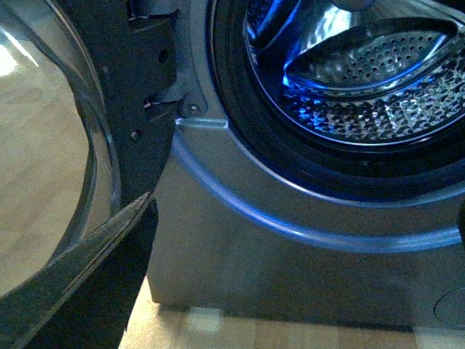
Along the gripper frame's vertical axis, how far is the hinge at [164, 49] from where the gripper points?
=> Move 0.029 m down.
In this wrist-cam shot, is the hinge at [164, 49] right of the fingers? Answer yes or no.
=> no
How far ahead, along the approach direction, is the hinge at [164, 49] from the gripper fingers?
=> Roughly 0.244 m ahead of the tips.
